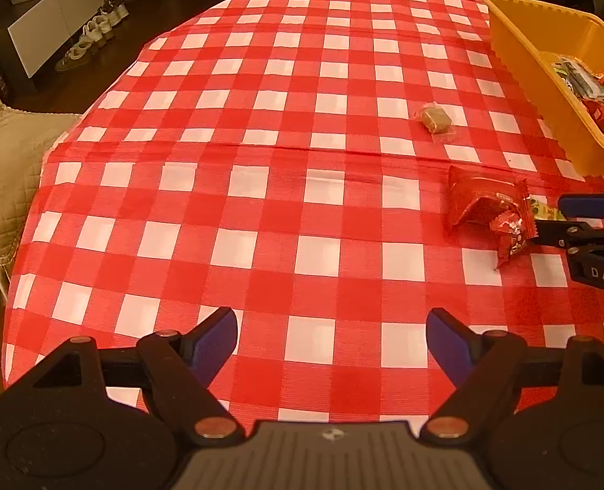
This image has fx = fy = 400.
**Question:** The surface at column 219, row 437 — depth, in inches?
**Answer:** 2.4 inches.

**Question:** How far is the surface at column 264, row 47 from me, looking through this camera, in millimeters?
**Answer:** 393 millimeters.

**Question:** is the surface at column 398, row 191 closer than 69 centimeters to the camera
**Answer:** Yes.

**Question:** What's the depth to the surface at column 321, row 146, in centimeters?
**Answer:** 30.9 centimeters.

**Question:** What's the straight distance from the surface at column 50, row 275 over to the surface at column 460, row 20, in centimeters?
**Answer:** 54.7 centimeters.

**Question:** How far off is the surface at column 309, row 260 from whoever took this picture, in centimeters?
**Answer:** 25.6 centimeters.

